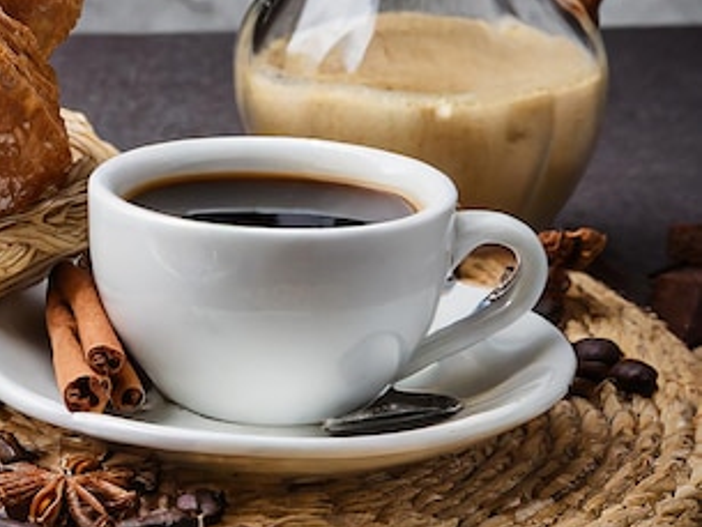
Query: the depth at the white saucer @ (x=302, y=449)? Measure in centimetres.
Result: 76.8 cm
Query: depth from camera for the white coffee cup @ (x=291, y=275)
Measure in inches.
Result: 30.7 in
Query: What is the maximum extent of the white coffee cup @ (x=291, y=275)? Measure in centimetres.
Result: 11.3 cm
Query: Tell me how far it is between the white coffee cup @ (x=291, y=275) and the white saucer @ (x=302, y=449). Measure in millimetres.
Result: 43 mm
